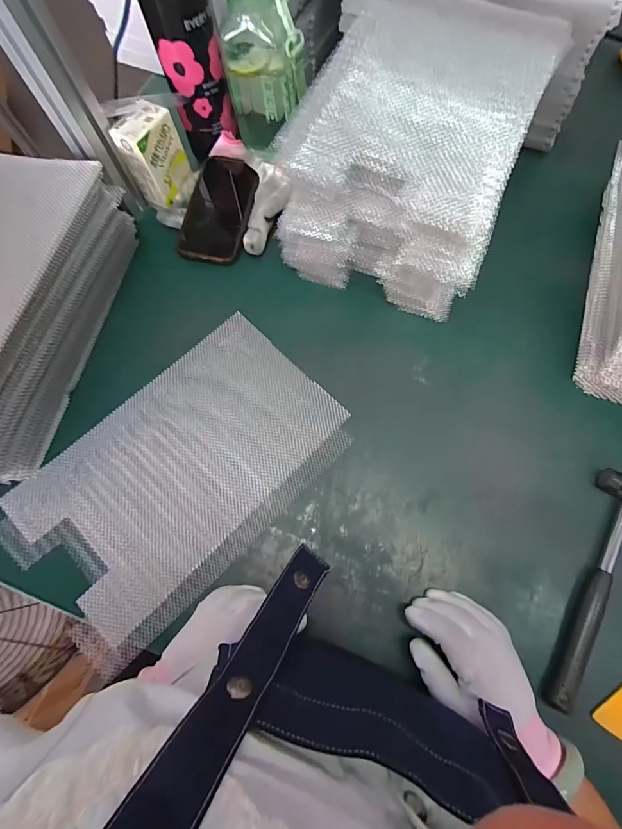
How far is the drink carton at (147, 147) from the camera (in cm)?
49.0
